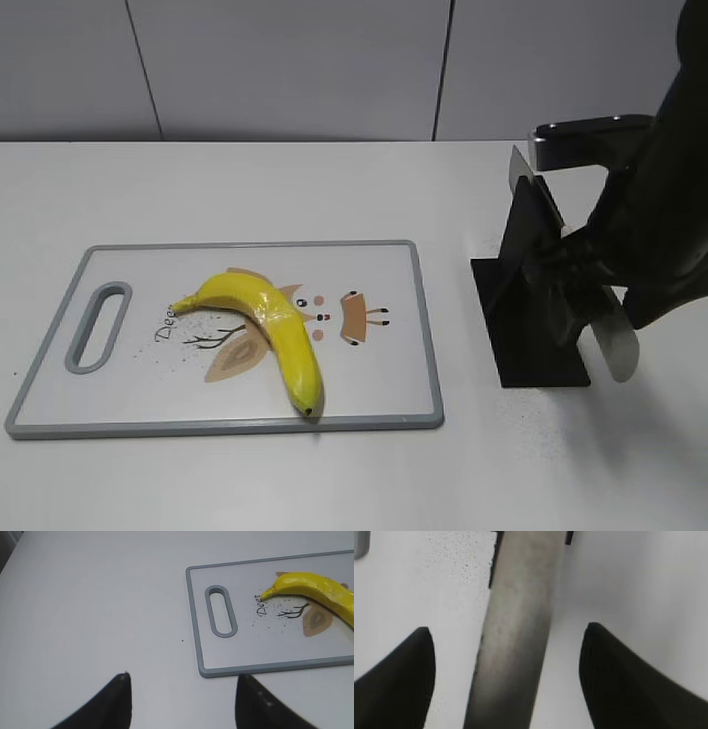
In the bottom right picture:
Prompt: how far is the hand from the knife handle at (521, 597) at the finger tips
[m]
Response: 0.046 metres

